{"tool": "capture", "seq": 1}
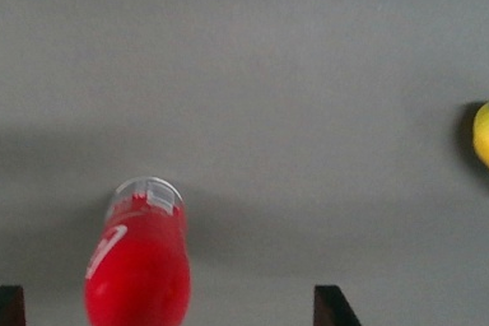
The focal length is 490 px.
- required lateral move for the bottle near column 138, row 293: Left.
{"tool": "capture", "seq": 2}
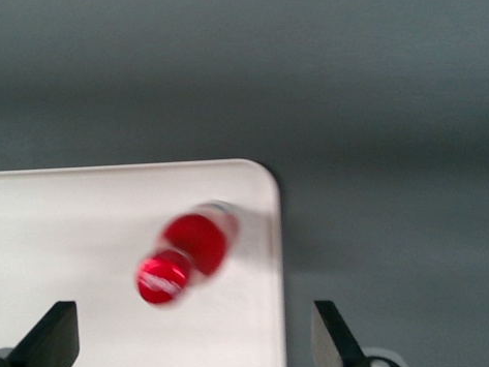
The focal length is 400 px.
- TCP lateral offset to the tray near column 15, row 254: Left 200 millimeters.
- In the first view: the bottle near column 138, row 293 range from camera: 198 millimeters.
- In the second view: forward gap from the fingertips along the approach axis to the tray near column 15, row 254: 251 millimeters.
